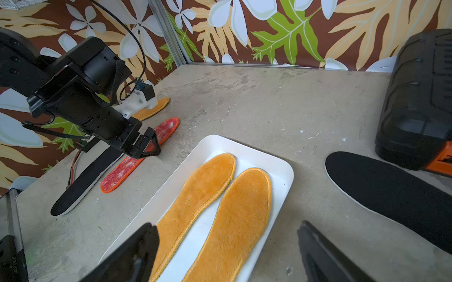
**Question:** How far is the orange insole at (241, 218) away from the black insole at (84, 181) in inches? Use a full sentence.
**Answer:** Measured in 3D, the distance from the orange insole at (241, 218) to the black insole at (84, 181) is 16.1 inches.

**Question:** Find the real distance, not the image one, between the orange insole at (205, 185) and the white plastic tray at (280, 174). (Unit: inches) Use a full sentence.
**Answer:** The real-world distance between the orange insole at (205, 185) and the white plastic tray at (280, 174) is approximately 5.2 inches.

